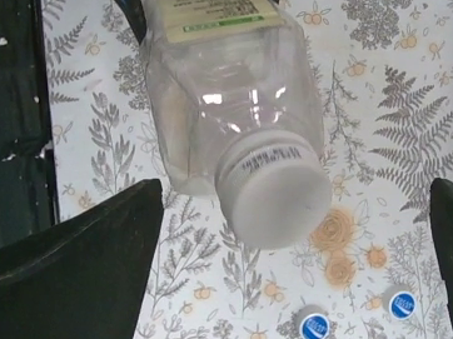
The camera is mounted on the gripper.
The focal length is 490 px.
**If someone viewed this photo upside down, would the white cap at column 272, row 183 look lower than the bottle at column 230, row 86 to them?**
no

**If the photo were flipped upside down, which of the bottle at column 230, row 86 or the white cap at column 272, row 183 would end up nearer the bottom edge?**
the bottle

